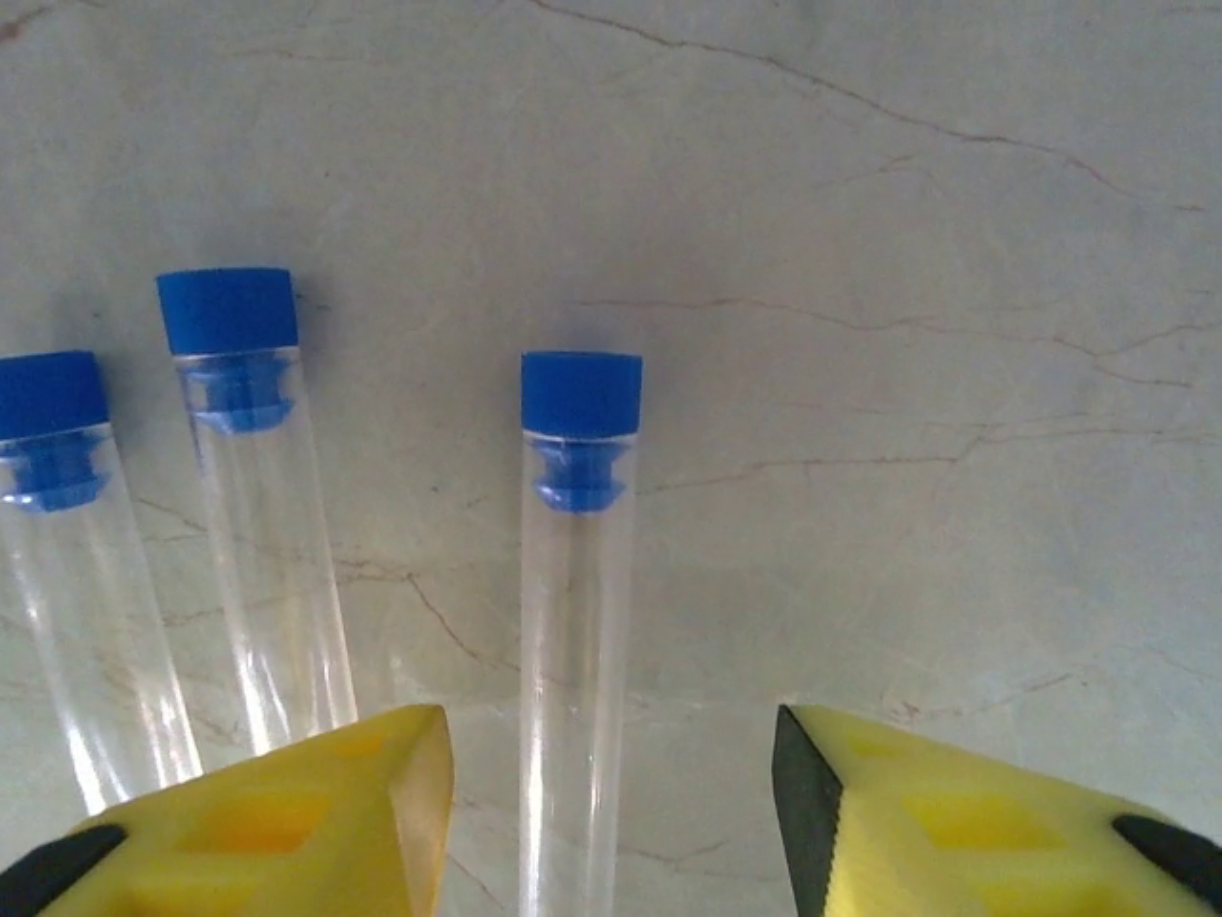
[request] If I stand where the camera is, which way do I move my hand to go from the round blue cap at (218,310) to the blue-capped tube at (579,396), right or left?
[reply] right
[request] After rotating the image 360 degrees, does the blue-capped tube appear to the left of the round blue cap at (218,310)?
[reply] no
